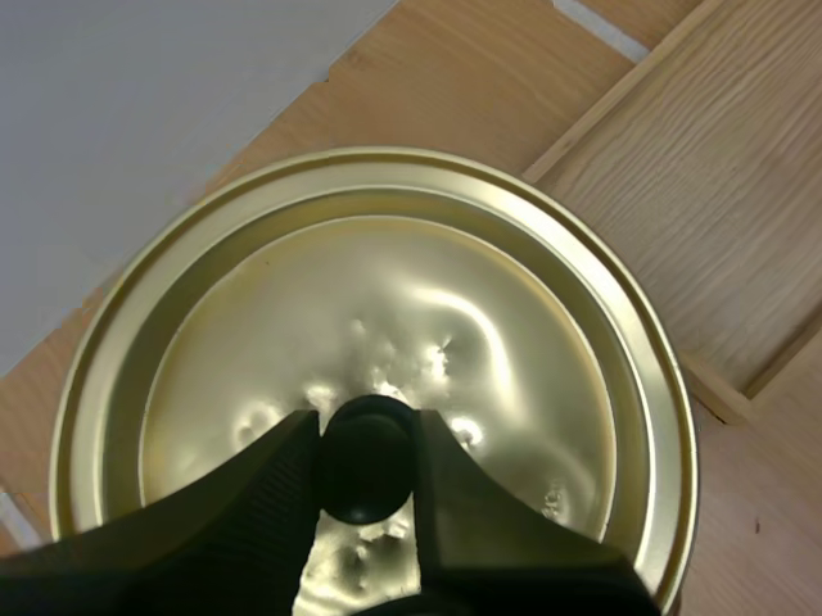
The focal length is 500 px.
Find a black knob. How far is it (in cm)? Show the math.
Location: (366, 460)
Opposite edges: (364, 397), (364, 524)
Apparent span = 524 - 397 = 127 px
True span ~ 3.0 cm
Depth = focal length * true span / apparent span = 500 * 3.0 / 127 = 11.8 cm
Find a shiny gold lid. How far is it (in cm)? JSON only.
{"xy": [424, 295], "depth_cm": 14.8}
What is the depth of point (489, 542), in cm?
6.1
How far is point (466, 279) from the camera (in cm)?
14.7
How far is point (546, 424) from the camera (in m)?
0.143
